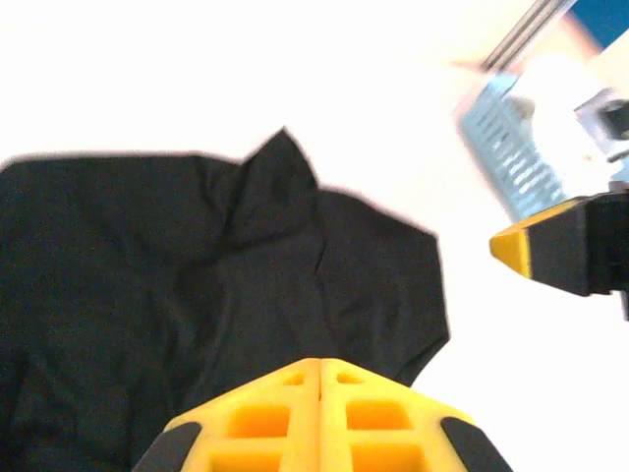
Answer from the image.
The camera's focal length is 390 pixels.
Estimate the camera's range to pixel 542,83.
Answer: 54 cm
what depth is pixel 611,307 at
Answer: 53 cm
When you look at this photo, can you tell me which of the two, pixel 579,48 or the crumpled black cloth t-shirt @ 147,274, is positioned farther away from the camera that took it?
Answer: Pixel 579,48
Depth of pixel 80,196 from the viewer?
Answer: 32 cm
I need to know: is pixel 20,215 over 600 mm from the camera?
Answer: No
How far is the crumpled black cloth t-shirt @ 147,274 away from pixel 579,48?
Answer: 75 cm
